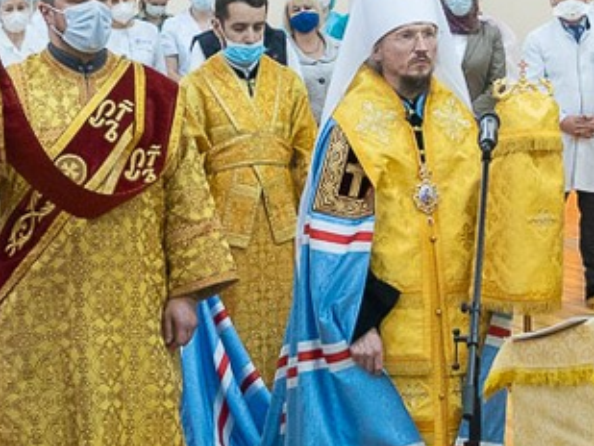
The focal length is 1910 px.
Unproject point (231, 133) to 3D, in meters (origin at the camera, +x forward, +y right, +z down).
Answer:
(6.78, -0.23, -0.32)

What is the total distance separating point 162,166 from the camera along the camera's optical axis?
5.11 meters

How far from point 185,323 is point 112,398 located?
0.31 metres

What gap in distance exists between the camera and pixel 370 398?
17.5ft

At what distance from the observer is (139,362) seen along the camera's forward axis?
16.9 feet

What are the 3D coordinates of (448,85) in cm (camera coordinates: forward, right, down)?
(547, 43, -39)

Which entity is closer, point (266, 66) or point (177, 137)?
point (177, 137)

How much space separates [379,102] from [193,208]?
61 centimetres

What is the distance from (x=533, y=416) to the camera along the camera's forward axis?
4.24m

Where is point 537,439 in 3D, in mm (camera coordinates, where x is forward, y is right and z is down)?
(4236, 535, 481)

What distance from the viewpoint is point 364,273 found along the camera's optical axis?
207 inches

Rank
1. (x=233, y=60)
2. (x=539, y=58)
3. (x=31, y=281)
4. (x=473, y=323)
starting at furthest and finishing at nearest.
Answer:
(x=539, y=58)
(x=233, y=60)
(x=31, y=281)
(x=473, y=323)

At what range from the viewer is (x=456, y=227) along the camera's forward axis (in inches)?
210

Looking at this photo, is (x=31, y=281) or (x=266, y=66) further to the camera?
(x=266, y=66)

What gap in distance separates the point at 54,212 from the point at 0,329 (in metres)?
0.35

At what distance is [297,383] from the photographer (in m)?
5.40

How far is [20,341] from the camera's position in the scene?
5.08 meters

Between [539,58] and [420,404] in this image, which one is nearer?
[420,404]

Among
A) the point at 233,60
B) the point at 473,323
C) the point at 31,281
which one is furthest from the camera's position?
the point at 233,60

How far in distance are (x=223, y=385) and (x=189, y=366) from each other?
0.14 metres

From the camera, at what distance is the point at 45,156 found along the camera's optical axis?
194 inches

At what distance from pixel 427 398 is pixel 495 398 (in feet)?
0.63

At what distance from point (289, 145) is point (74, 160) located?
1.92 metres
